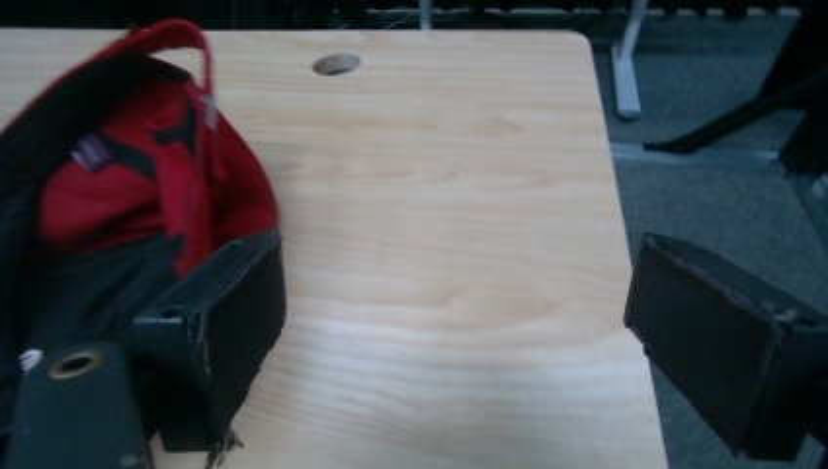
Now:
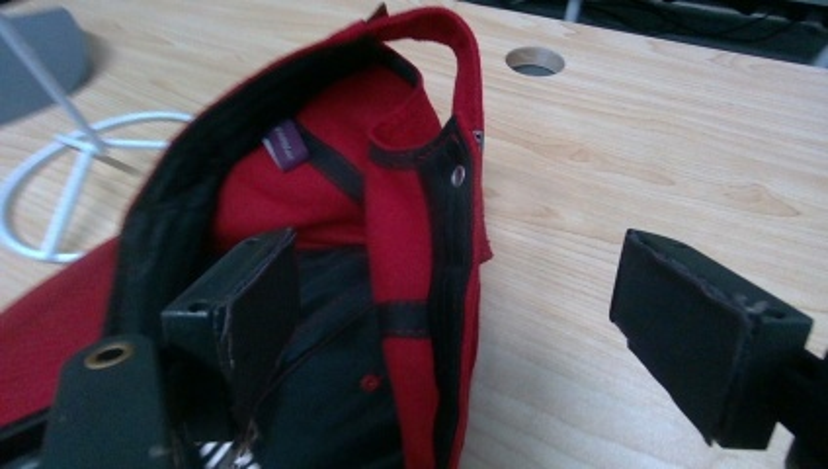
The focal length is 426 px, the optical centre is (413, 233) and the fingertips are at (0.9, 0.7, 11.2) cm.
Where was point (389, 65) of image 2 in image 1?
[166, 74]
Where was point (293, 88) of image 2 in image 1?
[86, 105]
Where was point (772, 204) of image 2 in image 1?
[505, 126]
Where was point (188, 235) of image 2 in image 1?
[10, 236]
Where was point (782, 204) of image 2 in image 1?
[512, 125]
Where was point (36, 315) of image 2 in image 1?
out of view
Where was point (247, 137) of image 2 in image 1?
[53, 151]
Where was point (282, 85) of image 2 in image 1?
[71, 101]
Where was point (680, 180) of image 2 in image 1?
[441, 124]
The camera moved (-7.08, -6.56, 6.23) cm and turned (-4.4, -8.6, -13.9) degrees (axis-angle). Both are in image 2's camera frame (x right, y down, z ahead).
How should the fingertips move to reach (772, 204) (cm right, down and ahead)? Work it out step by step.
In image 1: (505, 126)
Lens distortion: small
With the camera's turn undone = (505, 126) rotated by (4.4, 8.6, 13.9) degrees = (606, 120)
Parallax in x = 606 − 772 = -166 px
Pixels from centre = 606 − 413 = 193 px
Depth = (focal length × move right − pixels from centre × move ahead) ÷ parallax = (426 × (-7.08) − 193 × 6.23) ÷ (-166) = (-3016.08 − 1202.39) ÷ (-166) = -4218.47 ÷ (-166) = 25.4 cm
Right of the camera ≈ 21.7 cm
Down from the camera ≈ -1.8 cm
Offset = (right, down, depth) − fingertips = (21.7, -1.8, 25.4) − (0.9, 0.7, 11.2) = (20.8, -2.5, 14.2) cm
Between the fingers? no
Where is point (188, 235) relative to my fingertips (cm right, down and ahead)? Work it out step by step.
In image 1: (10, 236)
Lens distortion: small
With the camera's turn undone = (10, 236) rotated by (4.4, 8.6, 13.9) degrees = (126, 125)
Parallax in y = 125 − 235 = -110 px
Pixels from centre = 125 − 233 = -108 px
Depth = (focal length × move down − pixels from centre × move ahead) ÷ parallax = (426 × (-6.56) − (-108) × 6.23) ÷ (-110) = (-2794.56 − (-672.84)) ÷ (-110) = -2121.72 ÷ (-110) = 19.3 cm
Right of the camera = (x − centre x) × depth ÷ focal length = (188 − 413) × 19.3 ÷ 426 = -10.2 cm
Down from the camera = (y − centre y) × depth ÷ focal length = (235 − 233) × 19.3 ÷ 426 = 0.1 cm
Offset = (right, down, depth) − fingertips = (-10.2, 0.1, 19.3) − (0.9, 0.7, 11.2) = (-11.1, -0.6, 8.1) cm
Between the fingers? no
